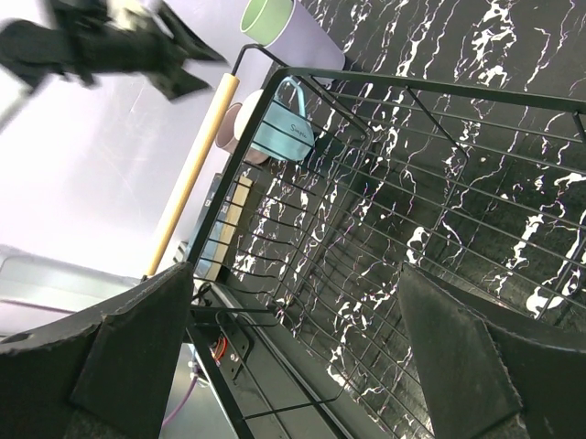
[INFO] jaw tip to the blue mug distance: 42.4 centimetres.
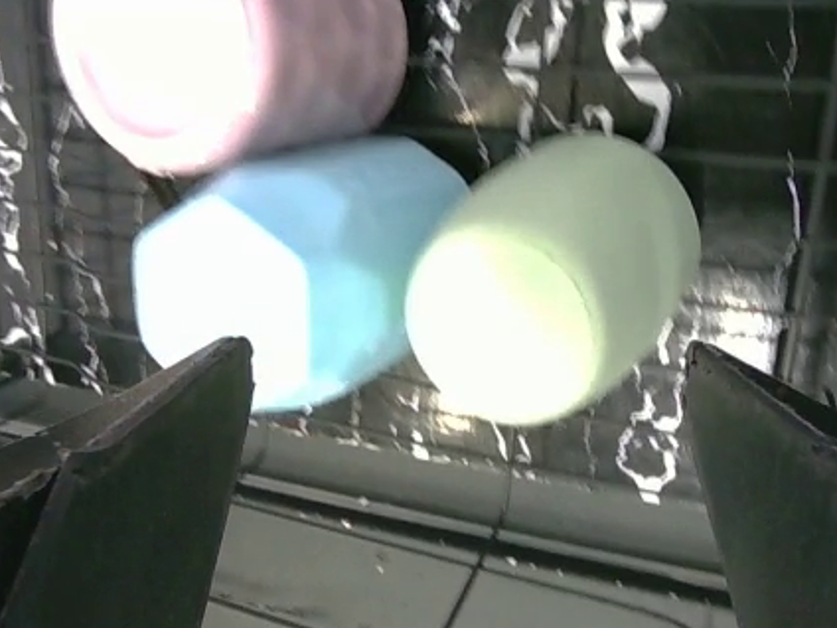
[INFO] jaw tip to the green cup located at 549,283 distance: 4.0 centimetres.
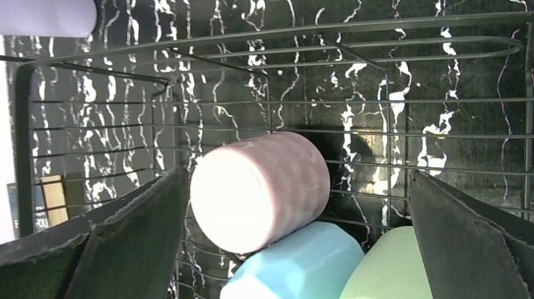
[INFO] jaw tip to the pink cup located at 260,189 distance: 12.6 centimetres.
